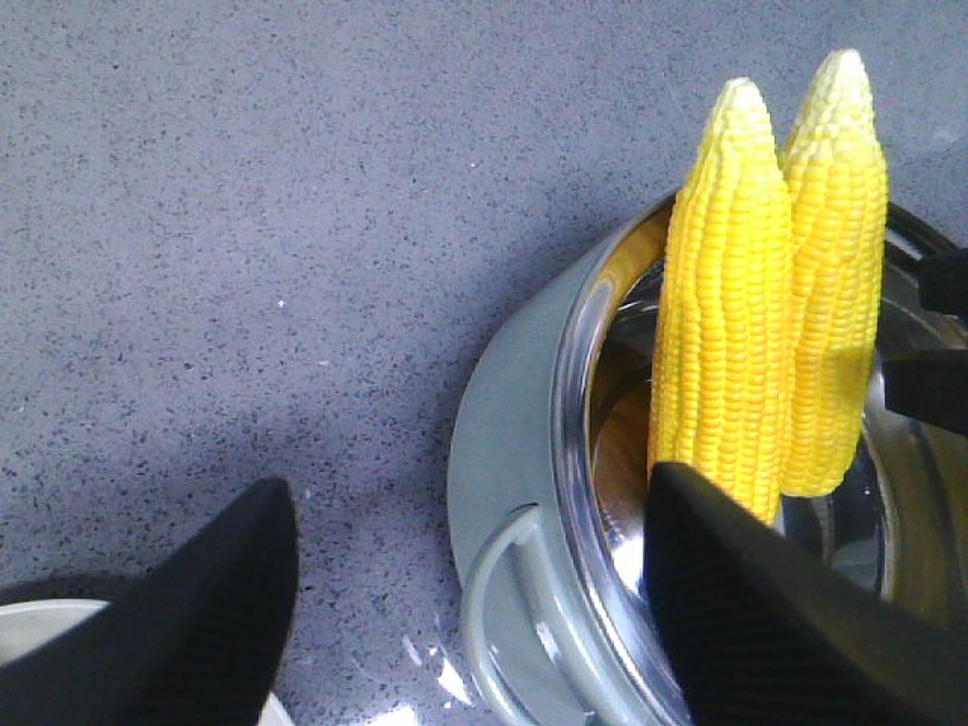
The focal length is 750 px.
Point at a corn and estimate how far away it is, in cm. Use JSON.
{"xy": [720, 362], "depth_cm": 26.7}
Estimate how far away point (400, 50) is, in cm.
44.5
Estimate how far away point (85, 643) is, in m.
0.073
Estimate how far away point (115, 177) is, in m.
0.364
